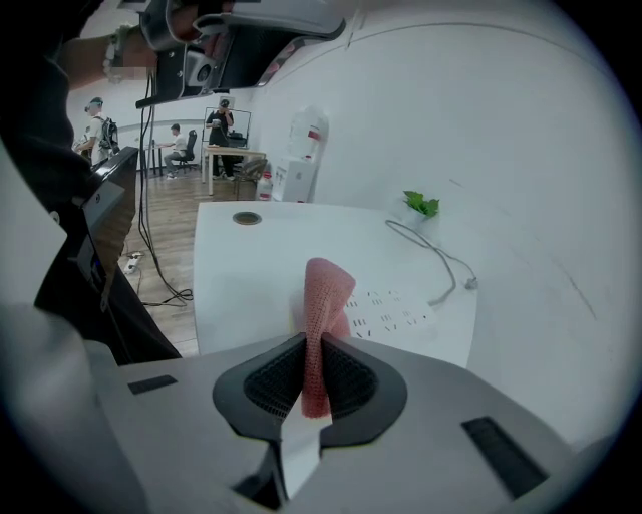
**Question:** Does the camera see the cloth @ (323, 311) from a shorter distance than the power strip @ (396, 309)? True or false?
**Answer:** True.

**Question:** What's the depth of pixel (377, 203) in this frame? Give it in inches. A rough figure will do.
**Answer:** Pixel (377, 203) sits about 36 inches away.

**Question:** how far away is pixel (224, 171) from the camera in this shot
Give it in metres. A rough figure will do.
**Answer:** 3.26 metres or so.

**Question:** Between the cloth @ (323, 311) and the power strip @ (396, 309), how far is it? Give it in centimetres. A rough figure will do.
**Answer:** About 14 centimetres apart.

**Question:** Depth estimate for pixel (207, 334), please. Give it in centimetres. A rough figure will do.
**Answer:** It's roughly 12 centimetres from the lens.

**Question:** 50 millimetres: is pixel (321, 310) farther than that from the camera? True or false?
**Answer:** True.

